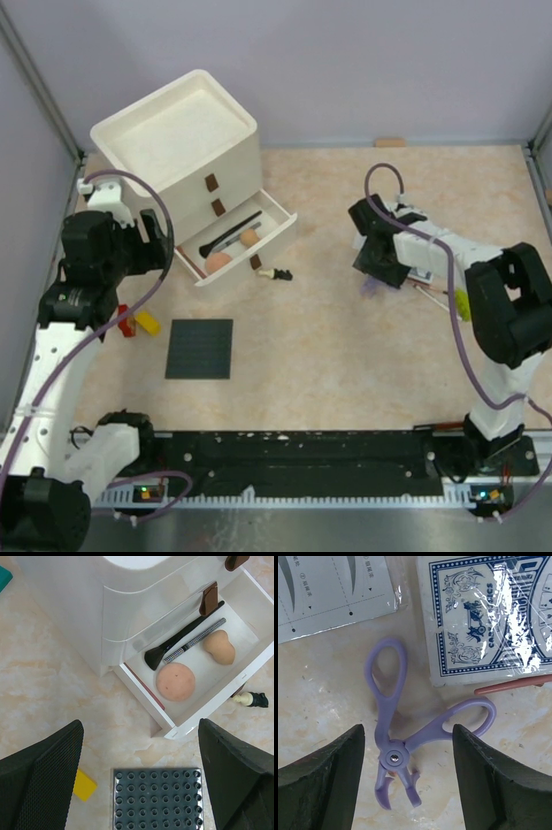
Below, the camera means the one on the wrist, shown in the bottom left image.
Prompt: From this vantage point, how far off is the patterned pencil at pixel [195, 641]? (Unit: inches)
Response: Somewhere near 15.4 inches.

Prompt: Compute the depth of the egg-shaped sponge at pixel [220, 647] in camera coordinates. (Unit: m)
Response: I'd estimate 0.367 meters.

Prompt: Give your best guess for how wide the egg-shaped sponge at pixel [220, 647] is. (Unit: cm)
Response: I'd say 3.3 centimeters.

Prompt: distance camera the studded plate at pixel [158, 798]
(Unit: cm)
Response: Estimated at 34.3 centimeters.

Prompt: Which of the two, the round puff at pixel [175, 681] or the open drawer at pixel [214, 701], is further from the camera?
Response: The round puff sits farther back.

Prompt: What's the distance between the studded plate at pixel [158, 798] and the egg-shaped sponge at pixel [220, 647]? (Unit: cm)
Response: ~23.6 centimeters

